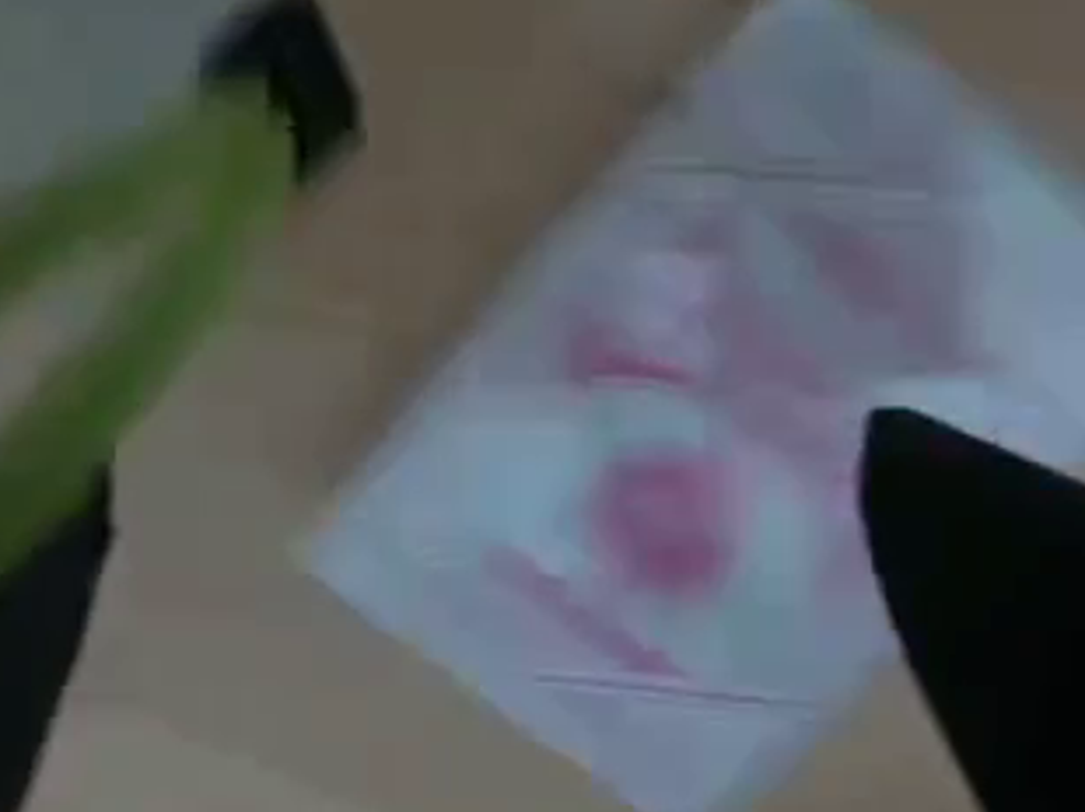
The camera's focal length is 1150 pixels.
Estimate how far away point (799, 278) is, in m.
0.149
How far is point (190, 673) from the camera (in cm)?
17.0
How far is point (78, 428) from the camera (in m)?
0.098
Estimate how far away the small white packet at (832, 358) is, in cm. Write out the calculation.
Actual size ≈ 10.6 cm
Endpoints: (515, 719), (1022, 143)
Size in the image = √((1022 − 515)² + (719 − 143)²) = 767 px
Distance = focal length × actual size ÷ size in the image = 1150 × 10.6 ÷ 767 = 15.9 cm
